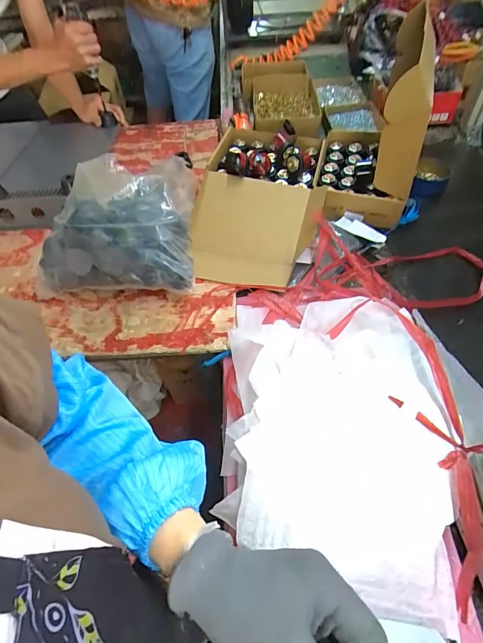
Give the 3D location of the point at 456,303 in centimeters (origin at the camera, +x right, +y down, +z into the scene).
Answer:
(38.4, -3.2, 67.1)

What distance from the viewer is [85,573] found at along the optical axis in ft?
0.628

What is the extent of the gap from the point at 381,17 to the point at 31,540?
141.6 centimetres

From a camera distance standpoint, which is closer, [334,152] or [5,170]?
[334,152]

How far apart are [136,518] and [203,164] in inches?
37.43

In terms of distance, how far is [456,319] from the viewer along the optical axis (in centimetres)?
66.8

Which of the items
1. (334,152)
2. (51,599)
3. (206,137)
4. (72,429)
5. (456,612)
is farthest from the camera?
(206,137)

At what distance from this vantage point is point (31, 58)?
0.968m

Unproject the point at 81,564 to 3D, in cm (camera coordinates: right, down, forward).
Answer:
(-8.2, 12.4, 19.1)

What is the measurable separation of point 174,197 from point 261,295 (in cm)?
26.0

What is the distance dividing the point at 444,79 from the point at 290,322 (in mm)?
875

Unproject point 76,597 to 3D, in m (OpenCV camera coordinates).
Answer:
(-0.080, 0.133, 0.181)

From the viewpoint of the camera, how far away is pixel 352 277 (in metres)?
0.702

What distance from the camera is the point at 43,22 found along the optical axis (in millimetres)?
1331

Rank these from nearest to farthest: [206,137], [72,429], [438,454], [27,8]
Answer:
[72,429], [438,454], [206,137], [27,8]

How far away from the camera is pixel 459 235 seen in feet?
2.764

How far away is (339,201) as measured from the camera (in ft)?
2.620

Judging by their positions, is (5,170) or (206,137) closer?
(206,137)

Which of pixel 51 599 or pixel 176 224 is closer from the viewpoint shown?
pixel 51 599

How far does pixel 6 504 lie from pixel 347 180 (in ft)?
2.818

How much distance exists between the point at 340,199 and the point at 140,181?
0.410 metres

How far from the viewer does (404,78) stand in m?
0.557

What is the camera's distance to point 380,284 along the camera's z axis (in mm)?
689
